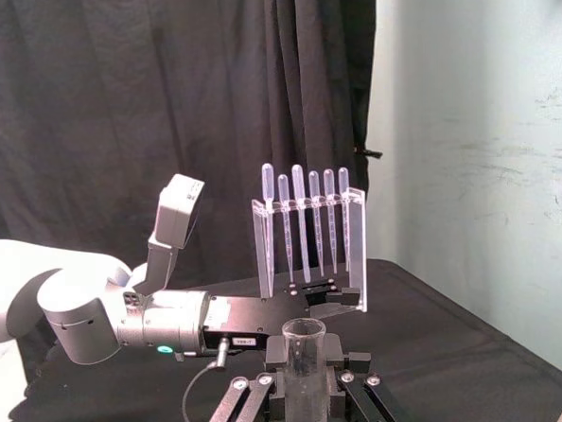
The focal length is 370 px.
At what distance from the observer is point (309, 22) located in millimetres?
843

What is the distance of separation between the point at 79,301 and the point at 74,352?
57mm

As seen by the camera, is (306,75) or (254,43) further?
(254,43)

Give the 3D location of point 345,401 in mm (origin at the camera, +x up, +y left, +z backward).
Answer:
(-74, -25, -142)

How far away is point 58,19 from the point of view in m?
1.032

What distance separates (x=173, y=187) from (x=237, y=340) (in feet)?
0.506

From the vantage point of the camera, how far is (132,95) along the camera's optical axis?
1103mm

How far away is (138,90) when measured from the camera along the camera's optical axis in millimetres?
1103

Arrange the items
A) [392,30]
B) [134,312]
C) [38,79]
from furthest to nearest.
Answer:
1. [392,30]
2. [38,79]
3. [134,312]

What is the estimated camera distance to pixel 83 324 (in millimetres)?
325

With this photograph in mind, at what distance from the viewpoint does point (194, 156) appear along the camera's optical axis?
1.170m

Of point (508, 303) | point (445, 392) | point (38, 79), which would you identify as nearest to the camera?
point (445, 392)

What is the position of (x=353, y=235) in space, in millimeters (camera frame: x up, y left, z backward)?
(-38, -112, -579)

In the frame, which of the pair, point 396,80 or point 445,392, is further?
point 396,80

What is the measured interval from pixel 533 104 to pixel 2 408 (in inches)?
65.95

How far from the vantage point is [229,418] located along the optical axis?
0.425 ft

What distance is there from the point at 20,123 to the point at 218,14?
0.654 meters

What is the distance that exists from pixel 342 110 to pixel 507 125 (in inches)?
14.07

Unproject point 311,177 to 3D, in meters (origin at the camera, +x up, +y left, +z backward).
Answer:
(0.048, -0.044, -0.537)

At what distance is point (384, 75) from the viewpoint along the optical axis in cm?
127.1

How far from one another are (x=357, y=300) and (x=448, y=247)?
0.769 meters

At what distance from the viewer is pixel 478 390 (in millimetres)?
400
